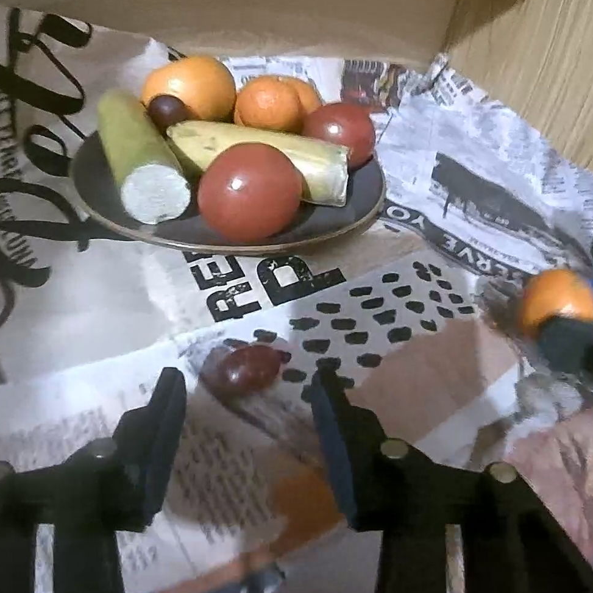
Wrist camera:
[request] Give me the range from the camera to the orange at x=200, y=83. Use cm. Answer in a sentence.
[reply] Looking through the camera, the orange at x=200, y=83 is about 21.7 centimetres away.
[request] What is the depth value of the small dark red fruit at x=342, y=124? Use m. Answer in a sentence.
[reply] The estimated depth of the small dark red fruit at x=342, y=124 from the camera is 0.208 metres.
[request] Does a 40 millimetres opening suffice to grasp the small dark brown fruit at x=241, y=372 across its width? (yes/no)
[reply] yes
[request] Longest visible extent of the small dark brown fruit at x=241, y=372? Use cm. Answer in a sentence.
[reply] Measured end to end, the small dark brown fruit at x=241, y=372 is approximately 3.2 centimetres.
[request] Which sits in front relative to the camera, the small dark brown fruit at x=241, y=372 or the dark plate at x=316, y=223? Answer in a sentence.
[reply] Of the small dark brown fruit at x=241, y=372 and the dark plate at x=316, y=223, the shallower in depth is the small dark brown fruit.
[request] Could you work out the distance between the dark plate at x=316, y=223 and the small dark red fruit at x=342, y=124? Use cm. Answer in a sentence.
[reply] The segment joining the dark plate at x=316, y=223 and the small dark red fruit at x=342, y=124 has a length of 7.2 centimetres.
